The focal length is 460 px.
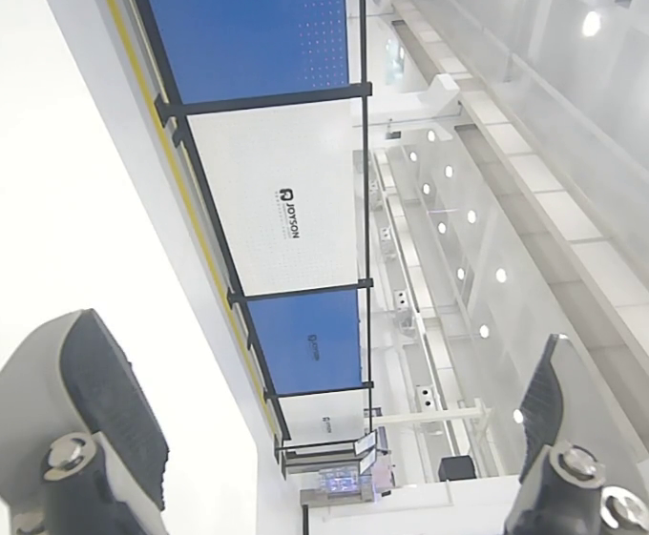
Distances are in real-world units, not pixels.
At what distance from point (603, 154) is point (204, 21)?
4.38 metres

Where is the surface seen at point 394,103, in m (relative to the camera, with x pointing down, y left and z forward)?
(-2.267, -0.993, 6.274)

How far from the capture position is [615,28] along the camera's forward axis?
4337mm

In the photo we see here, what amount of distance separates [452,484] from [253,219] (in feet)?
12.32

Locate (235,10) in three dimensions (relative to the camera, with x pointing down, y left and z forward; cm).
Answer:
(-114.3, 39.9, 206.4)

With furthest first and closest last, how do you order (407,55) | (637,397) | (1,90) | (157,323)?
(407,55), (637,397), (157,323), (1,90)

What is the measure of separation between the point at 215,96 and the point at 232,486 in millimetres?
2075

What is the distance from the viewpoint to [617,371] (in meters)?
4.62

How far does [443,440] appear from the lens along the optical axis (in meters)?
5.89

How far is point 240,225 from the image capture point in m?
2.47

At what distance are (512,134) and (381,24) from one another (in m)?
2.94

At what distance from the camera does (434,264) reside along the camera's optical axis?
7432 mm

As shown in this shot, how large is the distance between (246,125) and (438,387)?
528.3cm

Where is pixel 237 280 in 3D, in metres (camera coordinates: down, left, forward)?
(0.097, 0.551, 2.720)

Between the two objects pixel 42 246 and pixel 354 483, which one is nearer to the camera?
pixel 42 246

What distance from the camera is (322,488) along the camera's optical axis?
4.63 m

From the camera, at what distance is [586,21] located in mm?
4652

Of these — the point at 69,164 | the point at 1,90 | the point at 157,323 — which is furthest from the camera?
the point at 157,323

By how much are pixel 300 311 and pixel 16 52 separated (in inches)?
104.38

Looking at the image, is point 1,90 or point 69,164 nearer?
point 1,90

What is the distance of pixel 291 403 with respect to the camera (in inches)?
145.02

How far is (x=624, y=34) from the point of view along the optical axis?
4236mm

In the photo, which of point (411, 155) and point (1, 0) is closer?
point (1, 0)
